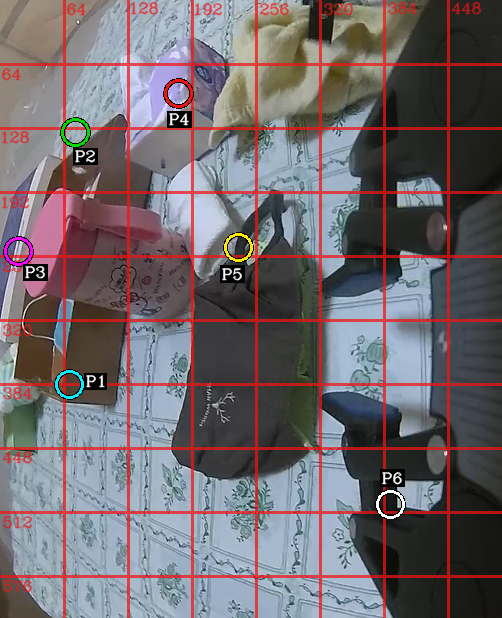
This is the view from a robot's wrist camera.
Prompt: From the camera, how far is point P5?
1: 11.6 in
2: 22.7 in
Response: 1

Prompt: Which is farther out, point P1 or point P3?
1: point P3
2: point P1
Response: 1

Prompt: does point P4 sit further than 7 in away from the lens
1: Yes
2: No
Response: 1

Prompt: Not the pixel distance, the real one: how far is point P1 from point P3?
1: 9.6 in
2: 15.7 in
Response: 2

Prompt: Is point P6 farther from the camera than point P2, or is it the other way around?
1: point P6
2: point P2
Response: 2

